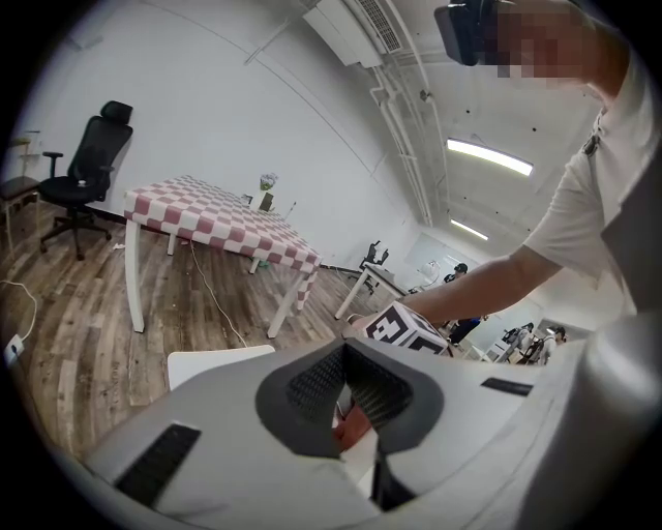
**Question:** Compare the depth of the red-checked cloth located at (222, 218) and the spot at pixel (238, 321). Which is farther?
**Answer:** My answer is the spot at pixel (238, 321).

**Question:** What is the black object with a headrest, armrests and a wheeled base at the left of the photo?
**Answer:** An office chair

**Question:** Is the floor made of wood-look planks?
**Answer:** Yes, the floor has a wood-plank look.

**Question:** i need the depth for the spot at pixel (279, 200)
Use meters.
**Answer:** The spot at pixel (279, 200) sits about 1.80 metres away.

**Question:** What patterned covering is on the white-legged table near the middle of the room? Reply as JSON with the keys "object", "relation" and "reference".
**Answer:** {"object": "checked tablecloth", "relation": "on", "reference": "white-legged table"}

